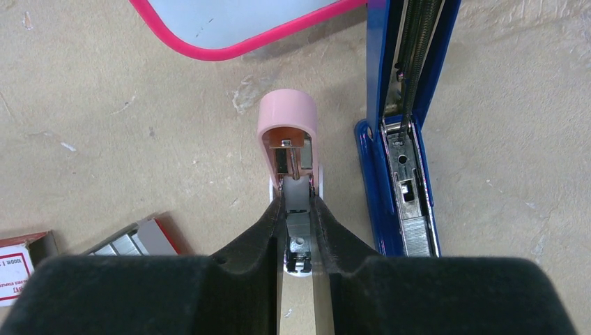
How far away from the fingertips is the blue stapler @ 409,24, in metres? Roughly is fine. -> 0.09 metres in a straight line.
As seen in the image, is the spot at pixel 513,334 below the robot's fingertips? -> Yes.
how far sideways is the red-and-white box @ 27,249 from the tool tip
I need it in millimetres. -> From here, 156 millimetres left.
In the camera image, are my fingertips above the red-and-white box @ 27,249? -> Yes.
